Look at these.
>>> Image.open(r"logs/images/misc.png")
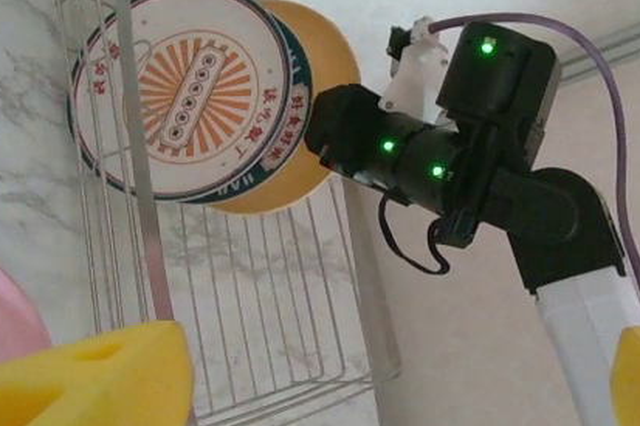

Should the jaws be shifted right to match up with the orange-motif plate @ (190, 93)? Nope
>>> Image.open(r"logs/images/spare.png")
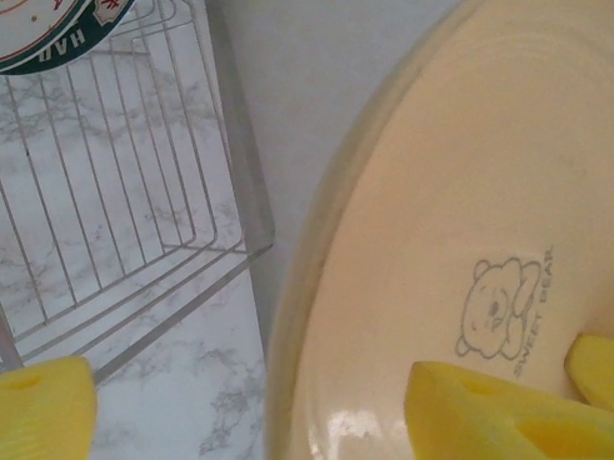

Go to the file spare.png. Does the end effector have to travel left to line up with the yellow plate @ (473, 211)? Nope
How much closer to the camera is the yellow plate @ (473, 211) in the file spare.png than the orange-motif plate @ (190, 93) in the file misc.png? 13.5 in
